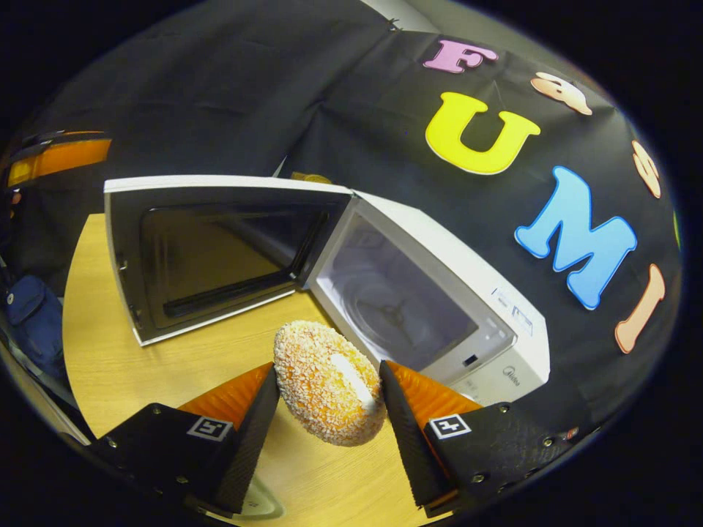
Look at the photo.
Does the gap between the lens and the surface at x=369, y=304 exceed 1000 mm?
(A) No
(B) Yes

A

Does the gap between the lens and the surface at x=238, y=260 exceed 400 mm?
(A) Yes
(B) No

B

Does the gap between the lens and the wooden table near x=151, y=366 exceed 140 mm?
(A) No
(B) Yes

B

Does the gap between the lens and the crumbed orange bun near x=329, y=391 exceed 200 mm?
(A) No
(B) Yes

A

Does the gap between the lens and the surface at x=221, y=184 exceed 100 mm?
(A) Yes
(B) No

A

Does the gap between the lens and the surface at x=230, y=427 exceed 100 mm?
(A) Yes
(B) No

B

